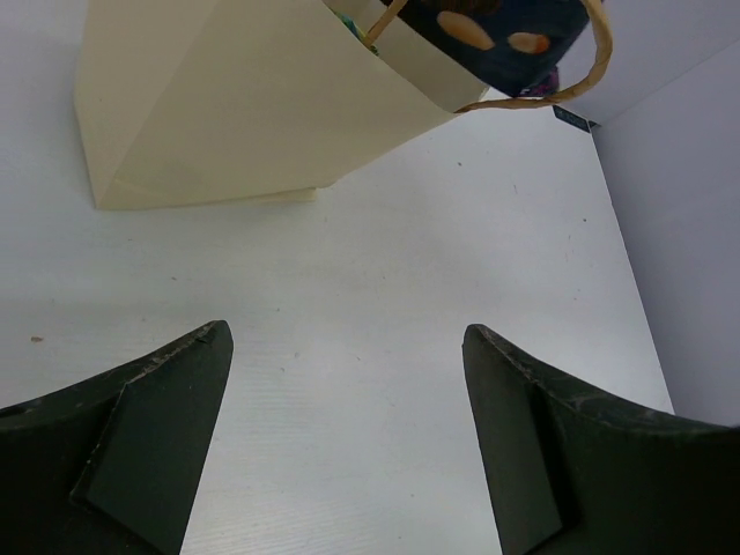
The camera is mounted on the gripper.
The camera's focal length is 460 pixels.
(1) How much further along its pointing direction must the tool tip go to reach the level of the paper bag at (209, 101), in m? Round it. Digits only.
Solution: 0.16
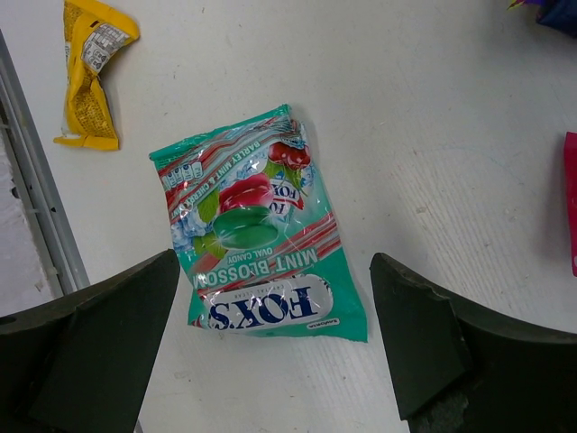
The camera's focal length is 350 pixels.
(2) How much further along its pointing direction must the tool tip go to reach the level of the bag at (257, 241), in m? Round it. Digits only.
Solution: 0.06
